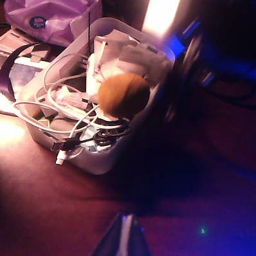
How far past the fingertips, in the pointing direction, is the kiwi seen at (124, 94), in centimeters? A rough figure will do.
approx. 26 centimeters
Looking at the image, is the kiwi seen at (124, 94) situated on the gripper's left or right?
left
